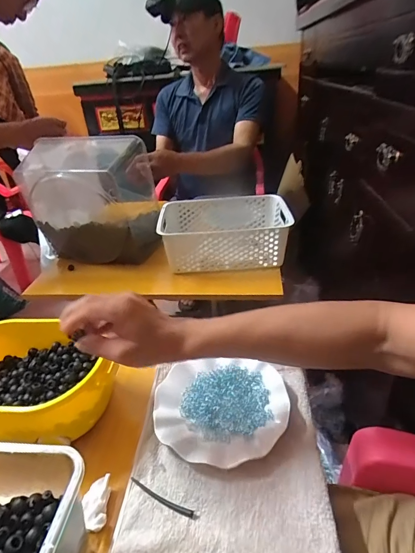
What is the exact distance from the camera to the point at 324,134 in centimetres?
125.6

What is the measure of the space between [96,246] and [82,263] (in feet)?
0.32

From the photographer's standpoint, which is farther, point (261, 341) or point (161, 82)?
point (161, 82)

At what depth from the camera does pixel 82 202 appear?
1.36 meters

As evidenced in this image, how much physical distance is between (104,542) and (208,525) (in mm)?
115

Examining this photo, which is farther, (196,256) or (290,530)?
(196,256)

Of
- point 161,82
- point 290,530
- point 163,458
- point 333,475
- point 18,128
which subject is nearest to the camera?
point 290,530

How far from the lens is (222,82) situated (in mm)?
1202

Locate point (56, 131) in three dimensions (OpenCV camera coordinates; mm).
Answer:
(-420, -405, 959)

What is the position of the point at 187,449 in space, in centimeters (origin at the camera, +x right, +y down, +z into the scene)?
(-2.5, 21.6, 43.5)

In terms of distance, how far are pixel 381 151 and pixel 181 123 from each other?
3.093ft

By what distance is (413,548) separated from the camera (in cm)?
38.6

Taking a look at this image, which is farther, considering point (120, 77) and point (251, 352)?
point (120, 77)

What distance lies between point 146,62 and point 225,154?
0.79 meters

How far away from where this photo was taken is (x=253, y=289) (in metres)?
0.83

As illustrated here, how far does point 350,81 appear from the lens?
103.7cm

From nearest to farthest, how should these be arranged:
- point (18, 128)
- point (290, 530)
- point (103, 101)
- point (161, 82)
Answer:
point (290, 530)
point (18, 128)
point (161, 82)
point (103, 101)

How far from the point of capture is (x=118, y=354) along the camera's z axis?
37.1cm

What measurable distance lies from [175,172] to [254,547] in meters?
0.98

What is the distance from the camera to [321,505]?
0.38 metres

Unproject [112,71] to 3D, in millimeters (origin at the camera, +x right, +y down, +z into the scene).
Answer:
(-422, -908, 1527)

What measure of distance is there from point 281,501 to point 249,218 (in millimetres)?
714

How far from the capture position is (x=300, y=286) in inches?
40.14
